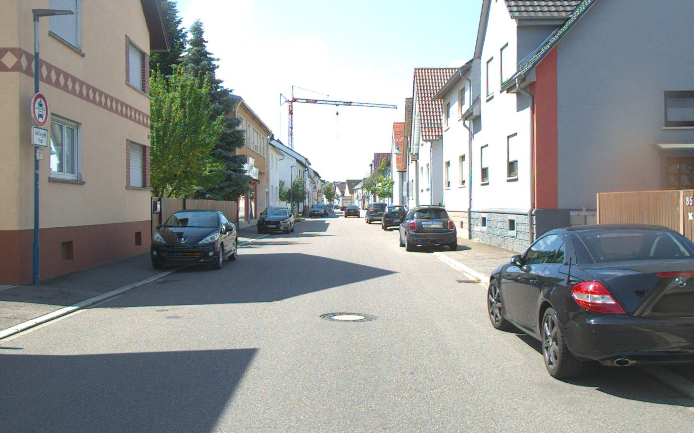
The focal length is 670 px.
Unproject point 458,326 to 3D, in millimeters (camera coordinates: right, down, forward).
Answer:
(1408, 1337, 8587)

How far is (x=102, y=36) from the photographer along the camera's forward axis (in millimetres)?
16827

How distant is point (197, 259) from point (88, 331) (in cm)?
766

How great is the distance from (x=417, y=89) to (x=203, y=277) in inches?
1157

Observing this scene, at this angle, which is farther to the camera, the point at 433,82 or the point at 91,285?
the point at 433,82

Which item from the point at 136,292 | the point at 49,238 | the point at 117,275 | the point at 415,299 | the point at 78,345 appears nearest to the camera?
the point at 78,345

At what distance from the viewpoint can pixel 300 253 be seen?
21339 mm

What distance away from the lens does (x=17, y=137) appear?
1219 centimetres

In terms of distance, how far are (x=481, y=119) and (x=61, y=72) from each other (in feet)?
53.1

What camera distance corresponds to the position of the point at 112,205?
1765 cm

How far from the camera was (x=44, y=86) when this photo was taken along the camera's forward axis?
1322cm

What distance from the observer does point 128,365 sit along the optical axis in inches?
257

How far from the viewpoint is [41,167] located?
1309 centimetres

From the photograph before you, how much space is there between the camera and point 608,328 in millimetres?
5467

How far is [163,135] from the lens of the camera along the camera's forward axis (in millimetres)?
25858

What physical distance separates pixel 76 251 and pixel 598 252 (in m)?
12.5

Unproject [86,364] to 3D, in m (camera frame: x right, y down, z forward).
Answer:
(-2.58, 1.40, 6.72)

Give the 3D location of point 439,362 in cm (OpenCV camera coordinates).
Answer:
(90, 136, 661)

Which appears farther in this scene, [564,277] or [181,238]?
[181,238]

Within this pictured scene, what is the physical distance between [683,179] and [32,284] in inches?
653

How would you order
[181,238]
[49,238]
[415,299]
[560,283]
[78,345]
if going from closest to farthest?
[560,283] < [78,345] < [415,299] < [49,238] < [181,238]

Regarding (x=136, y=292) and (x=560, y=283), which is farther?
(x=136, y=292)

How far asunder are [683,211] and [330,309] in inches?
234
